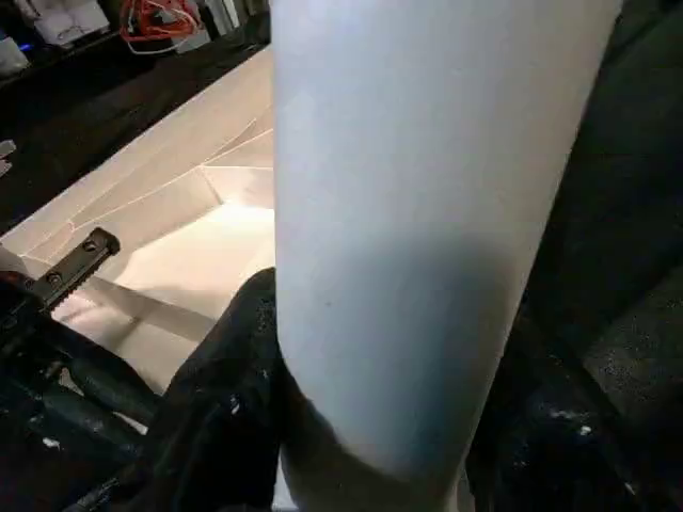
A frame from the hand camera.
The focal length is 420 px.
> Looking at this photo, what's the depth of point (x=395, y=382)? Answer in mm. Number only.
65
> I want to know how far the leg near (x=426, y=213) is from the camera. Answer in mm. Number only.
52
> Compare the depth of point (x=335, y=366) and point (x=410, y=93); which is closer to the camera?
point (x=410, y=93)
